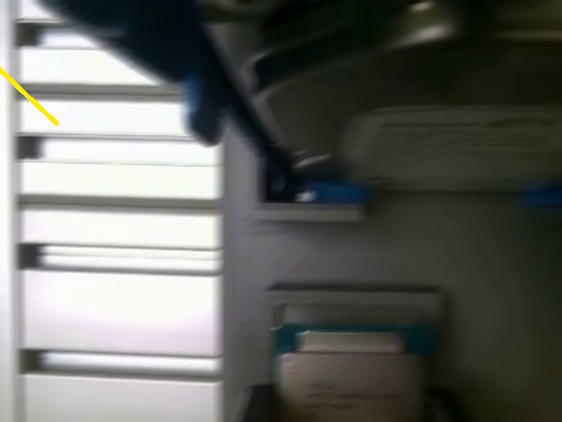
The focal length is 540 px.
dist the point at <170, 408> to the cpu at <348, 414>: 89 millimeters
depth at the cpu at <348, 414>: 134 millimeters
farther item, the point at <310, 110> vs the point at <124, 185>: The point at <124, 185>
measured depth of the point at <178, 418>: 197 millimeters
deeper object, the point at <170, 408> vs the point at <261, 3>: The point at <170, 408>
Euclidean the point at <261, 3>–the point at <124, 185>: 165 millimeters
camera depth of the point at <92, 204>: 201 millimeters
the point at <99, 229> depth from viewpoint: 201 millimeters
